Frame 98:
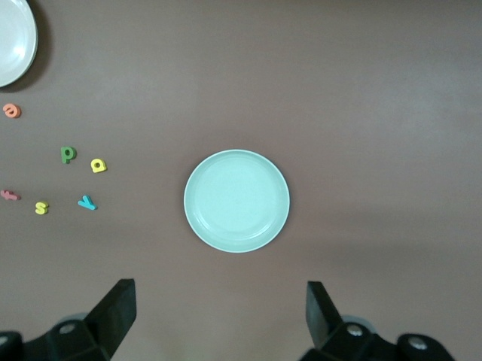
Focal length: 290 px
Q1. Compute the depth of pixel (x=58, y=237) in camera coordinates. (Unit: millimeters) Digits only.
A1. 596

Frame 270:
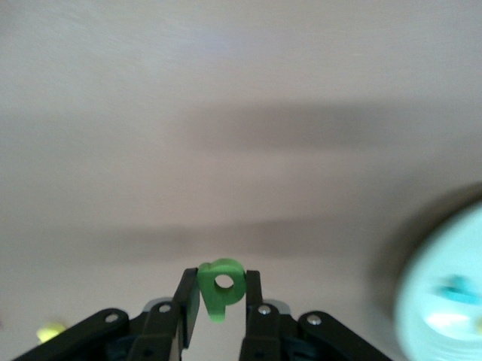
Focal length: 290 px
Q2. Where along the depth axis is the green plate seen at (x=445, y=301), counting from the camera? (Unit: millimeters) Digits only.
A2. 251

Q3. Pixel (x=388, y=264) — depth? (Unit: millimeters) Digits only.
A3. 245

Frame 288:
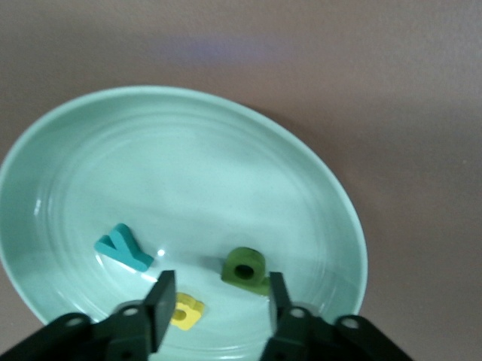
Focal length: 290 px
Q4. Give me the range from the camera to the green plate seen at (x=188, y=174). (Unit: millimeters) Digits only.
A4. 153

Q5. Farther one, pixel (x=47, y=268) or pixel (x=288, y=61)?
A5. pixel (x=47, y=268)

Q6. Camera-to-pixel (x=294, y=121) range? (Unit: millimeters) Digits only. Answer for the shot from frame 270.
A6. 204

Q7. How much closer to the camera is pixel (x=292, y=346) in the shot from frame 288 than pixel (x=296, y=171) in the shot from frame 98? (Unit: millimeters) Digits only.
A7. 469

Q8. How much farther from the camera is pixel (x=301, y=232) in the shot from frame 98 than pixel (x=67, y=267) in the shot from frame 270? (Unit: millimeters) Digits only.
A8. 337

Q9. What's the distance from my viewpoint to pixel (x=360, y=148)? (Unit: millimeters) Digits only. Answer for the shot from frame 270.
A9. 211

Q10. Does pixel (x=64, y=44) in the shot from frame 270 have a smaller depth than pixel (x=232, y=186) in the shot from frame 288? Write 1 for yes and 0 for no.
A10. 0

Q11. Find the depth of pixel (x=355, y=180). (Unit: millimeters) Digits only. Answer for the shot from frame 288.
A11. 151

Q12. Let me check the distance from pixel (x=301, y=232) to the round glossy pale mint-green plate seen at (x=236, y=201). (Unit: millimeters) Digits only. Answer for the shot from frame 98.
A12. 143

